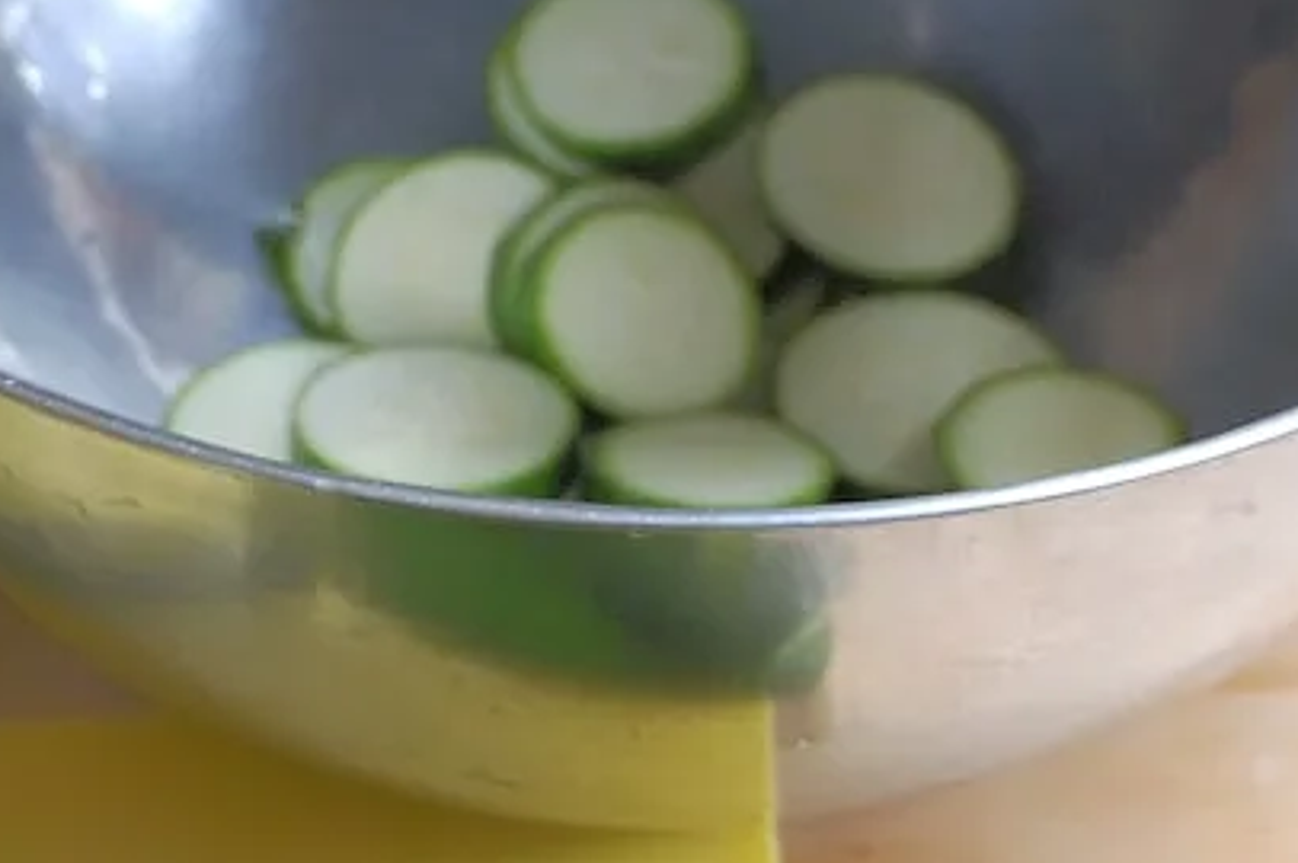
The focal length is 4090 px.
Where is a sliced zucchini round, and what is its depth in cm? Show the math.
Position in the image: (899, 378)
Edge pixels: (791, 423), (1027, 321)
Size in the image = √((1027 - 791)² + (423 - 321)²) = 257 px
True size ≈ 4.4 cm
Distance from the camera = focal length · true size / size in the image = 4090 · 4.4 / 257 = 70.0 cm
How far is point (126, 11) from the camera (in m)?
0.72
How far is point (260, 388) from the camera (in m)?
0.69
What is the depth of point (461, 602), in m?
0.54
